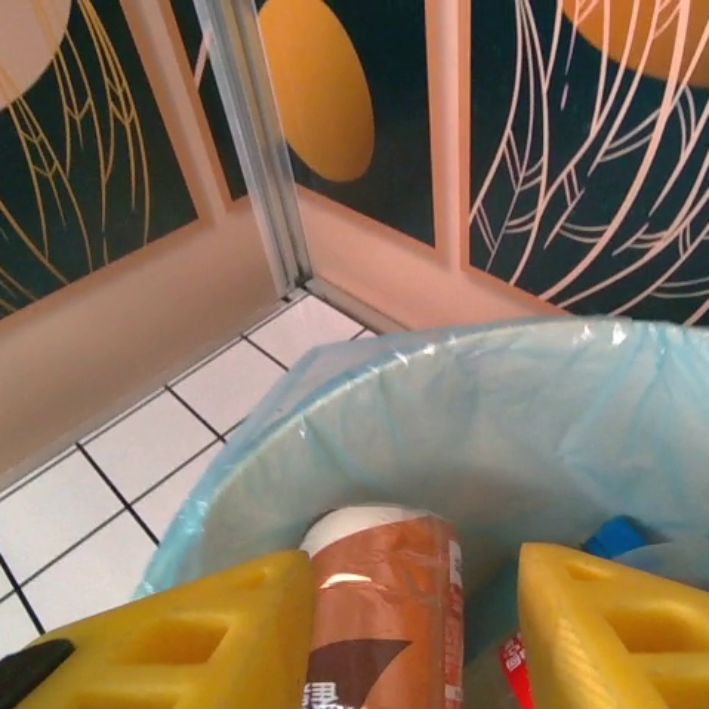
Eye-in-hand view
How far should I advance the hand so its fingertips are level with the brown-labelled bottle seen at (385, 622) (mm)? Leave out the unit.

52

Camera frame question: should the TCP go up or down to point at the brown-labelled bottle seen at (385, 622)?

down

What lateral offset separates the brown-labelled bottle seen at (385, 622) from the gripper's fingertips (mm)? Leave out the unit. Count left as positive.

7

